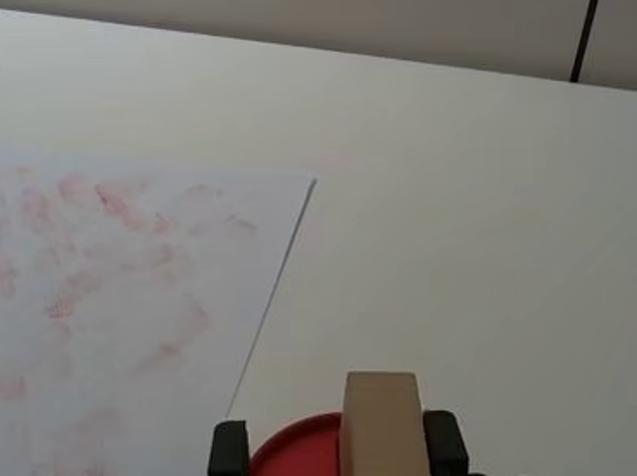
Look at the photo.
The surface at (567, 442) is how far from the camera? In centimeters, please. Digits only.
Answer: 21.1
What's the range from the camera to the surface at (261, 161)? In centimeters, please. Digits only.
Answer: 33.2
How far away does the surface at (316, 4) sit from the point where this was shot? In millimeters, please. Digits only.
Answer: 421
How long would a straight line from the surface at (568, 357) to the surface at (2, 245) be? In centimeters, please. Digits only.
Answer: 22.7
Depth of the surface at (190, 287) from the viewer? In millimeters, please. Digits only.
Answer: 264
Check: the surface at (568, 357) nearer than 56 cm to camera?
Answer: yep
